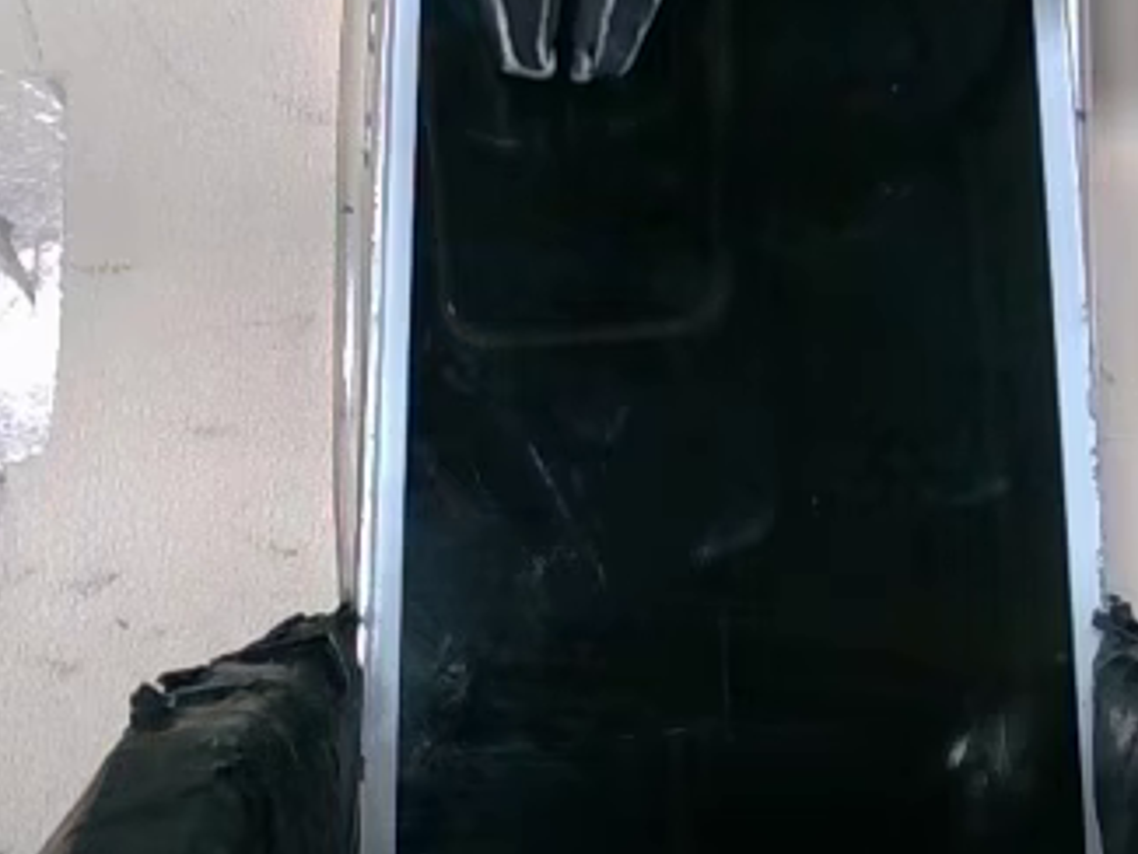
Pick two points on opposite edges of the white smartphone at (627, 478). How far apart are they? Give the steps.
Physical size ≈ 5.5 cm
Endpoints: (359, 484), (1091, 468)
Size in pixels = √((1091 - 359)² + (484 - 468)²) = 732 px
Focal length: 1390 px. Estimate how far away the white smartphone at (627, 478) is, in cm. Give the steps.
Distance = focal length · physical size / size in pixels = 1390 · 5.5 / 732 = 10.4 cm
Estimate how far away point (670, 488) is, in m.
0.101
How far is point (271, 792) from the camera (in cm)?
7.6
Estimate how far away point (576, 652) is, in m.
0.099
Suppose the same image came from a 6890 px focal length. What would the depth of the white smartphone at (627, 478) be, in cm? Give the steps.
Distance = focal length · physical size / size in pixels = 6890 · 5.5 / 732 = 51.8 cm
